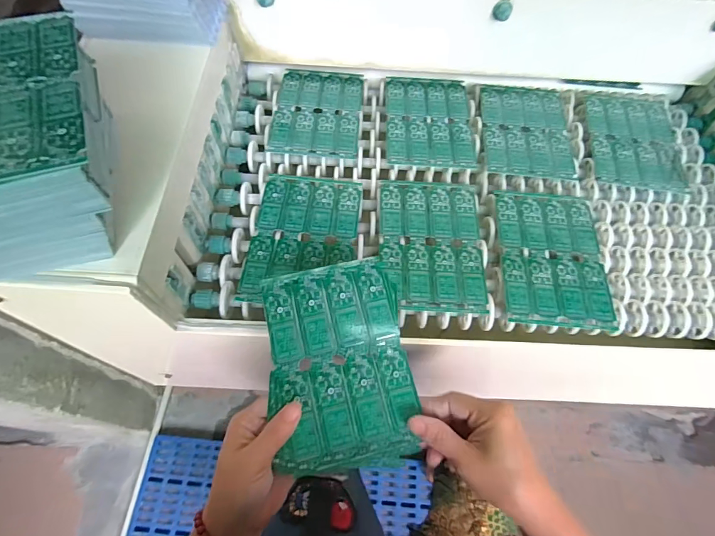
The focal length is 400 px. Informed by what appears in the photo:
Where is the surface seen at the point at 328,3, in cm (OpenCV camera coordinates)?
(-4.4, -40.3, 60.6)

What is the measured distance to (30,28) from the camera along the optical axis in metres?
0.314

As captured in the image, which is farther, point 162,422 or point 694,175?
point 162,422

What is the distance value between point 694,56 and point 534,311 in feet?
1.564

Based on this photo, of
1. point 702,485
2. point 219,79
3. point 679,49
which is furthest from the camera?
point 702,485

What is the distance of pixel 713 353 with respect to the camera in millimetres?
685

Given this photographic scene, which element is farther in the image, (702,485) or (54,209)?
(702,485)

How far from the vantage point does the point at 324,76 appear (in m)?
0.600

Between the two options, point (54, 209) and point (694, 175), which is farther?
point (694, 175)

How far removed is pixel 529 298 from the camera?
1.435 feet

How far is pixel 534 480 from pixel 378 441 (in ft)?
0.406

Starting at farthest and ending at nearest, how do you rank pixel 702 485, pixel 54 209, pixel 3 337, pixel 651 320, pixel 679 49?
pixel 702 485 → pixel 3 337 → pixel 679 49 → pixel 651 320 → pixel 54 209

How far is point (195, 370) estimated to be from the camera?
0.633 metres

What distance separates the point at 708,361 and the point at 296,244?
737 millimetres

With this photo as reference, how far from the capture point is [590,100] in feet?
1.969

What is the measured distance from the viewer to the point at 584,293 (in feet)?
1.456

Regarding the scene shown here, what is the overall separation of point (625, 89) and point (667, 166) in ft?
0.535

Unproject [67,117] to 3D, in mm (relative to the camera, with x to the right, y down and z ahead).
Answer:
(-198, -103, 272)

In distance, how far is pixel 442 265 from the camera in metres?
0.451

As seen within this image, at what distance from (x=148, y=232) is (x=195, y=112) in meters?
0.163

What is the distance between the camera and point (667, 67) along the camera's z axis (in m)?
0.589

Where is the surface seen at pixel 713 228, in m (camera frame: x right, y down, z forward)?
(0.459, -0.051, 0.511)

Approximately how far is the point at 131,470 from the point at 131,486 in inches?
1.82
